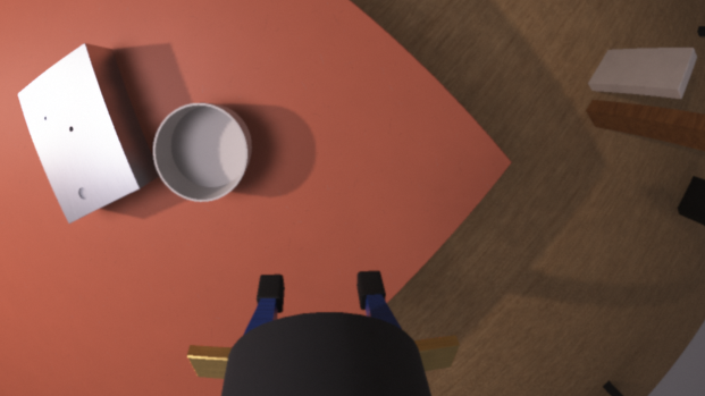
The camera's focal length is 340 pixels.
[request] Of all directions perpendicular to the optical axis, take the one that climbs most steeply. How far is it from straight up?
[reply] 71 deg.
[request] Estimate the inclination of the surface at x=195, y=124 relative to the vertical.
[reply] 90 deg.
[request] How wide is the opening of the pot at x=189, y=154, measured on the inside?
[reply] 108 millimeters.
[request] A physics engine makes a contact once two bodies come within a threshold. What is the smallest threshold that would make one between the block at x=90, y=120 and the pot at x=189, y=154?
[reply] 24 millimeters.
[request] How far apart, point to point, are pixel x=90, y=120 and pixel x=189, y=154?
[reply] 135 millimeters.
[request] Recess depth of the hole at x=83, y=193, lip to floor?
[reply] 4 millimeters.
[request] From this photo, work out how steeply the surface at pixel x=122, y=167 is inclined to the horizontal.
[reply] 1 deg.
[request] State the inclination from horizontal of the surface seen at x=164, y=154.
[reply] 88 deg.
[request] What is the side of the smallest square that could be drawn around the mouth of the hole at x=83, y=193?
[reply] 15 millimeters.
